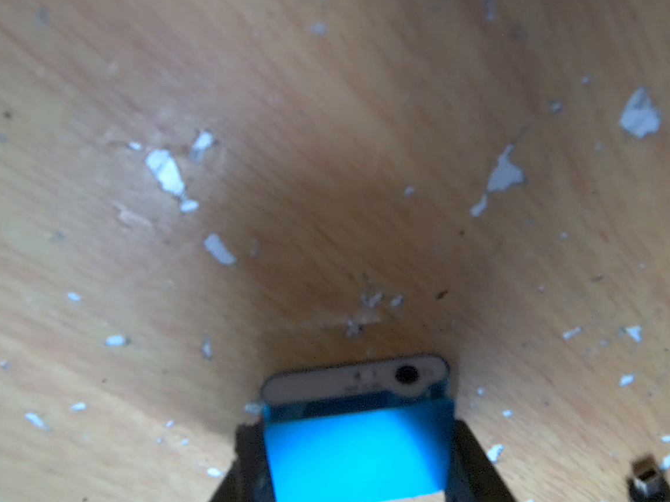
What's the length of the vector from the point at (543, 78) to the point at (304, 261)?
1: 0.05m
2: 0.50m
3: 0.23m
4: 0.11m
1
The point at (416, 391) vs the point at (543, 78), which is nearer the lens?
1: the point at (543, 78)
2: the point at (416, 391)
1
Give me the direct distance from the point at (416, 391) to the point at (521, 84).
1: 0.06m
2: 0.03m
1
